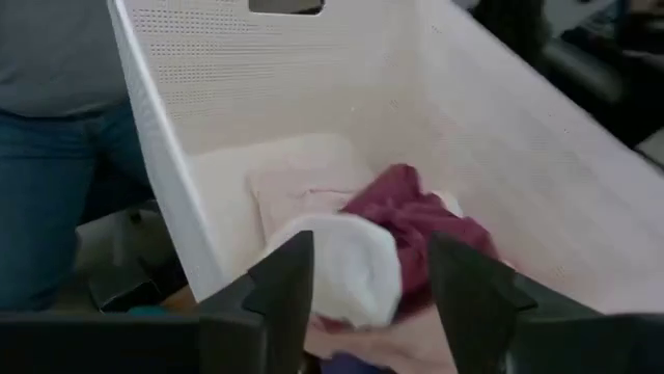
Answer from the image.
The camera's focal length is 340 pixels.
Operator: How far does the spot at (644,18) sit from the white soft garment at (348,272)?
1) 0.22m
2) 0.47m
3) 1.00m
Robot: 1)
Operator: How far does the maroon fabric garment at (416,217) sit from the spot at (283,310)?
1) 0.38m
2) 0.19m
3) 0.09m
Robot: 2)
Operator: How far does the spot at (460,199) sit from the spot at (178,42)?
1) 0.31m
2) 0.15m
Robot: 1)
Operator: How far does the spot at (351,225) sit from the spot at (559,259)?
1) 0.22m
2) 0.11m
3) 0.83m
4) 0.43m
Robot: 1)
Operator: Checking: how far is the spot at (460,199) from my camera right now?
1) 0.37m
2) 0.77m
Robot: 1)
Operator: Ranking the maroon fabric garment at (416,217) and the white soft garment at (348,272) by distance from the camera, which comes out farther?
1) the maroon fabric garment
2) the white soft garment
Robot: 1)
